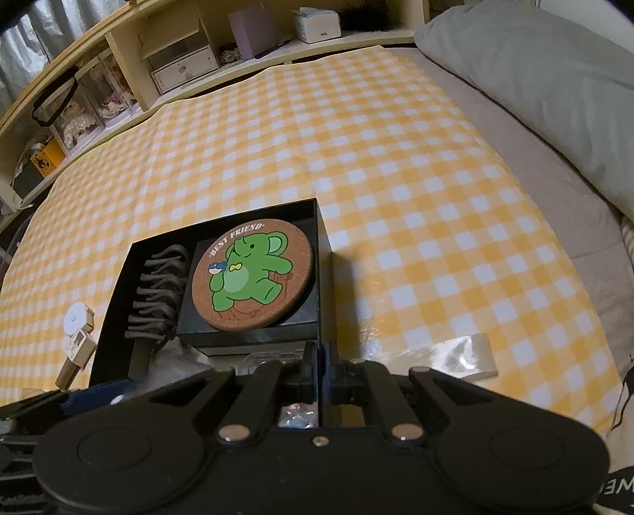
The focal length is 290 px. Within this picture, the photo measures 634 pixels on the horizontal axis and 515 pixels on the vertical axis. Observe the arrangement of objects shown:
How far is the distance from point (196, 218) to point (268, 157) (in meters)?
0.128

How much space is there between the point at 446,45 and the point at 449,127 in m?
0.236

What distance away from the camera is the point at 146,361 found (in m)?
0.249

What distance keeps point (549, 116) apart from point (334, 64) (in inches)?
16.67

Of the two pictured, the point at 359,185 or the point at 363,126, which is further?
the point at 363,126

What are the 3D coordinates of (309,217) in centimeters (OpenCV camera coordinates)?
(-0.9, -4.9, 24.5)

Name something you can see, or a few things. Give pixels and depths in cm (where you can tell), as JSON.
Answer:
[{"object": "hooks", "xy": [156, 293], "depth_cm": 24.2}, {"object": "black box", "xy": [118, 285], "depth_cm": 23.4}, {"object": "coaster", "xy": [253, 273], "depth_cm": 21.2}, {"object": "clear plastic strip", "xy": [464, 353]}]

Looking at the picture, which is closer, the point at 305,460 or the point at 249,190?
the point at 305,460

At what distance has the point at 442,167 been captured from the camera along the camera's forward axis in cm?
30.8

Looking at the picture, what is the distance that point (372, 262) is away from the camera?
0.265 metres

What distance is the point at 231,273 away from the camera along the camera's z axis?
0.217 metres

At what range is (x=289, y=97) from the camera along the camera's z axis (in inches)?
17.59

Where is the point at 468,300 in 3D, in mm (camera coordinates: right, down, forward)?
(125, 21, 225)

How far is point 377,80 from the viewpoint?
43.7 centimetres

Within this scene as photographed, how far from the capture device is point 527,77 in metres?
0.276

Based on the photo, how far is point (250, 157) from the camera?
1.270ft

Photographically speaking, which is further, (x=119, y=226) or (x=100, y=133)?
(x=100, y=133)

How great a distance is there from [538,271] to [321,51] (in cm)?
62.3
